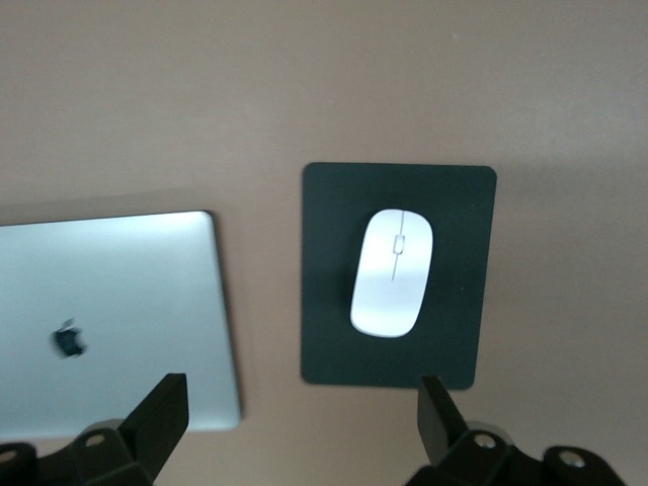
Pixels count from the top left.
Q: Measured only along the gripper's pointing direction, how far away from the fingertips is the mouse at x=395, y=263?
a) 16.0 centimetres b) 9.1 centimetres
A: a
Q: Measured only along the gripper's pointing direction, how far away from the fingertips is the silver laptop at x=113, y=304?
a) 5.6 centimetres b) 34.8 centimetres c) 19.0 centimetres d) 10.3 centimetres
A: c
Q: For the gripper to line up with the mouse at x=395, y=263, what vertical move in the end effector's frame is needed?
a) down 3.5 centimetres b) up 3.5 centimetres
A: b
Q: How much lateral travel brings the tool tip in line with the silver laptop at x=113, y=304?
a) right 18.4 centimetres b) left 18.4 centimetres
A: b
